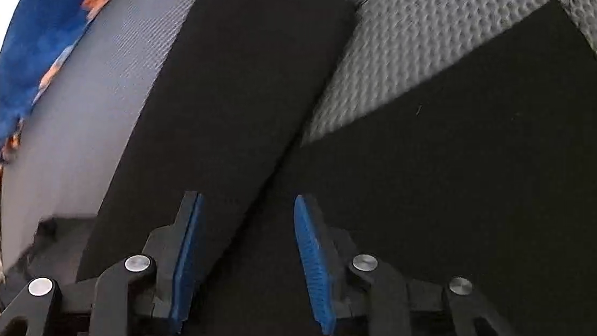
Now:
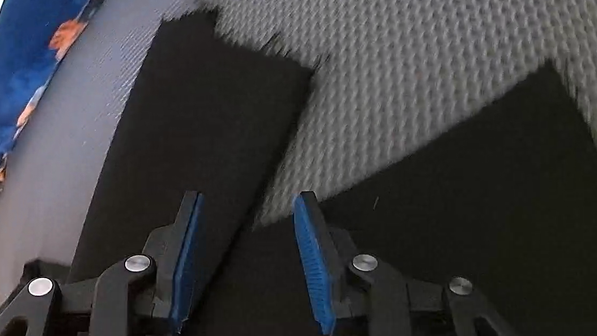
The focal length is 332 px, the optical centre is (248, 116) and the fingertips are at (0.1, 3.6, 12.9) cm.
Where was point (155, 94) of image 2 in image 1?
[195, 46]
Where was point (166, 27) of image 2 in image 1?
out of view
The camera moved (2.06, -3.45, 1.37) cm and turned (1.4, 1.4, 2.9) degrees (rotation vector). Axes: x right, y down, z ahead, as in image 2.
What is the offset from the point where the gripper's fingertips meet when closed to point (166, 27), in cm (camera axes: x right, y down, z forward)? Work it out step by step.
Match in image 1: out of view, so can't triangulate
Estimated depth ≈ 21.8 cm
Right of the camera ≈ -5.6 cm
Down from the camera ≈ -6.1 cm
Offset = (right, down, depth) - fingertips = (-5.6, -6.1, 21.8) - (0.1, 3.6, 12.9) = (-5.7, -9.7, 8.9) cm
Between the fingers? no
